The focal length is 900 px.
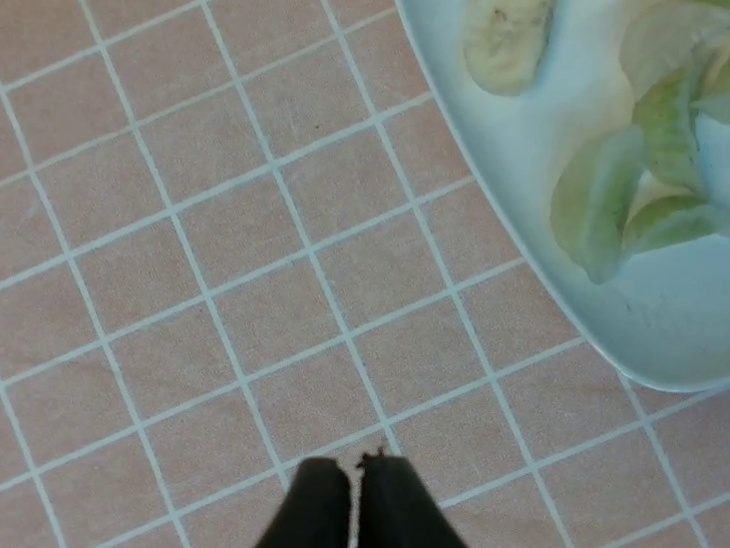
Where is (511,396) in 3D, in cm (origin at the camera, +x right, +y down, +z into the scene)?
(5.9, 5.0, 36.7)

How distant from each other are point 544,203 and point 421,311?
6.6cm

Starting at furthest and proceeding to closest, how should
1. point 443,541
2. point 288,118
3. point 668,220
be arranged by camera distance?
point 288,118
point 668,220
point 443,541

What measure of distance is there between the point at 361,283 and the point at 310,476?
0.268m

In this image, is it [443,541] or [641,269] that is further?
[641,269]

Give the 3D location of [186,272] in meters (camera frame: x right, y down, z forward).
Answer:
(-0.075, -0.001, 0.377)

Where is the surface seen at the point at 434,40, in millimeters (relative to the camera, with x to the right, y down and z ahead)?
(28, -95, 369)

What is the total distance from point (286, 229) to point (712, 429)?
0.190 meters

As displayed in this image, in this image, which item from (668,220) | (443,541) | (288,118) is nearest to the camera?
(443,541)

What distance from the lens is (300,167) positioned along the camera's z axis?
0.380m

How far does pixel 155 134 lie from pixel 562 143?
171 millimetres

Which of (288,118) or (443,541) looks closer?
(443,541)

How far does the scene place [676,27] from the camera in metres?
0.356

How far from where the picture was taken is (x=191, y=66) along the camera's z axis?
15.23 inches

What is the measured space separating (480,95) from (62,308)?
0.196 metres

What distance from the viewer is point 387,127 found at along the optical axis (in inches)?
14.99

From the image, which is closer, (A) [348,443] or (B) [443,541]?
(B) [443,541]

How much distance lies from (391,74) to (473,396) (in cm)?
13.9

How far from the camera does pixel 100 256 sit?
0.379 meters

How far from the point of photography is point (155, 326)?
375 millimetres

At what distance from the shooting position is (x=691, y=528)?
14.13 inches

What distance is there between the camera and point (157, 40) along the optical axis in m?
0.389

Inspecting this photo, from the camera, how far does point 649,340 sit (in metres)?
0.356
